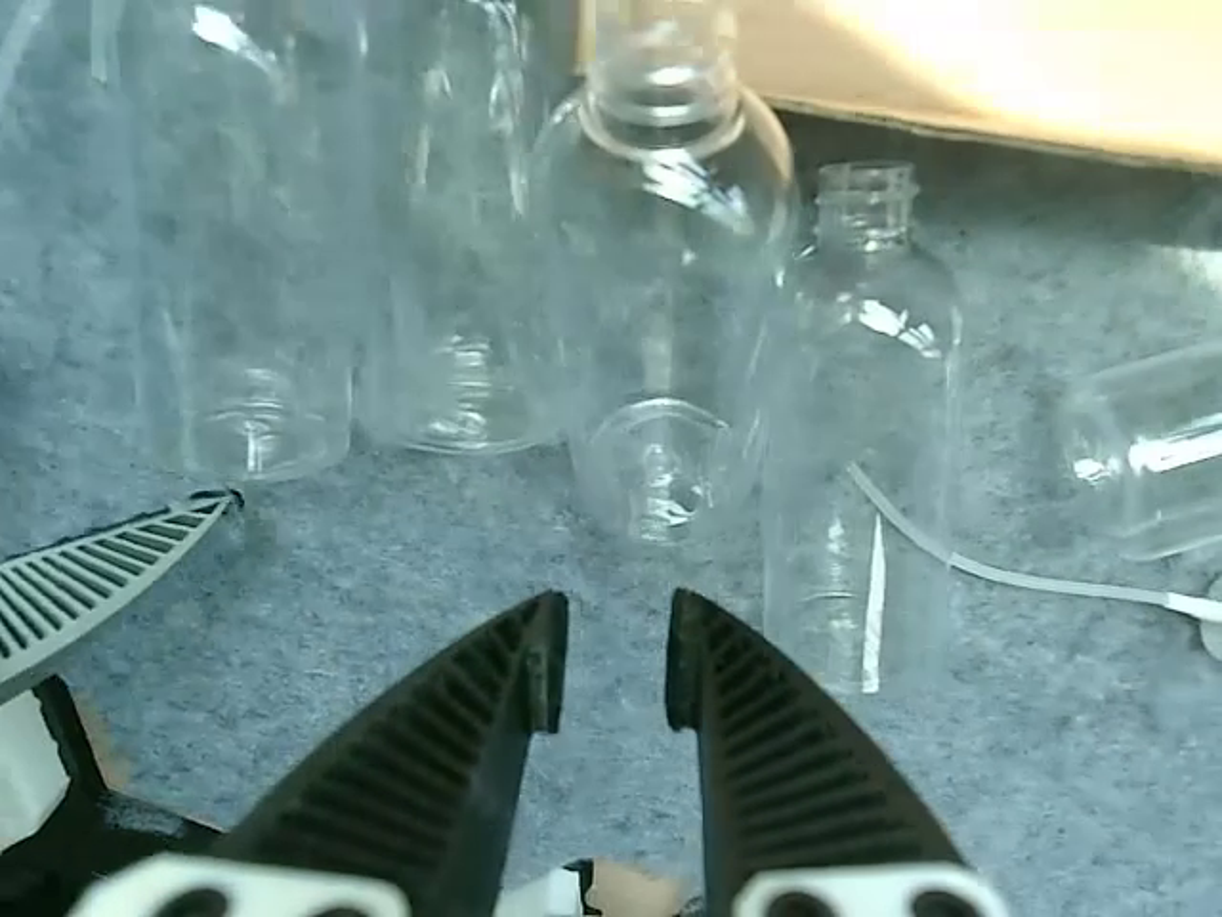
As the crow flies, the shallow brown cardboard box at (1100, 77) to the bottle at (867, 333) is 66 mm.
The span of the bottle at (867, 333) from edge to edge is 44 mm.
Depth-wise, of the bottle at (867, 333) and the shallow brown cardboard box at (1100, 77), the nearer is the shallow brown cardboard box.
